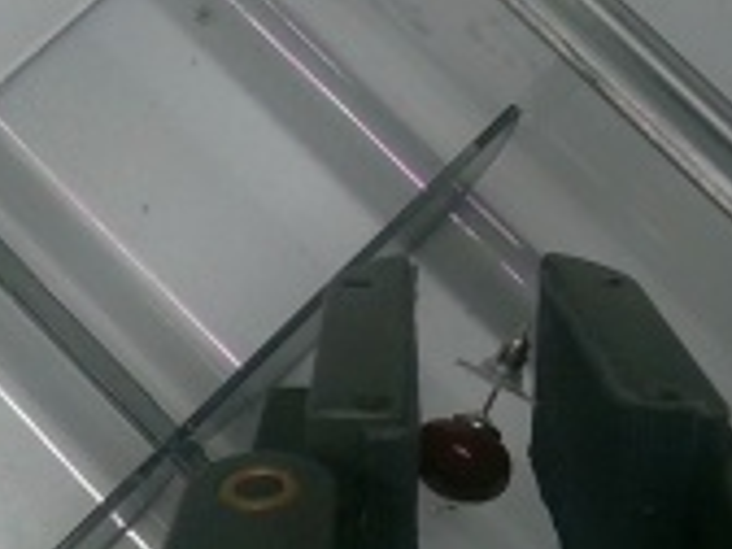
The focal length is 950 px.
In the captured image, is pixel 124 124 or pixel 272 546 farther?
pixel 124 124

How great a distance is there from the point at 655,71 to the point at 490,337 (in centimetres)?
4.7

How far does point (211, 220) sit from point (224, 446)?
0.107 feet

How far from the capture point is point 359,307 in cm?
9.3

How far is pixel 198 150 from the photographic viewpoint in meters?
0.141

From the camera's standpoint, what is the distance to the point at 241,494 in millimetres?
70

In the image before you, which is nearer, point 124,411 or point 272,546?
point 272,546

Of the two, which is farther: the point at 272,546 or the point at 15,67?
the point at 15,67

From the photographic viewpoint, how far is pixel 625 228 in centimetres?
13.7

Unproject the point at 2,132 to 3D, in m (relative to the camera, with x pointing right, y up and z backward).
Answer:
(-0.053, 0.021, -0.139)

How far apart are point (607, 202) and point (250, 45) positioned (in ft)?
0.191

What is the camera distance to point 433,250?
13.9cm

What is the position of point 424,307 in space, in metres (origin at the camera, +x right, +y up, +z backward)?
(0.009, -0.005, -0.137)

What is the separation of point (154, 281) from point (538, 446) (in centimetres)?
6.5

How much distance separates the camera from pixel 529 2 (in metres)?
0.100

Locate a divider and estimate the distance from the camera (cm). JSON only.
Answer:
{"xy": [111, 385], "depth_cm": 13.5}

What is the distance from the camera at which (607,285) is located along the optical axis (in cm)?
9.5

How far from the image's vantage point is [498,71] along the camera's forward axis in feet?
0.472
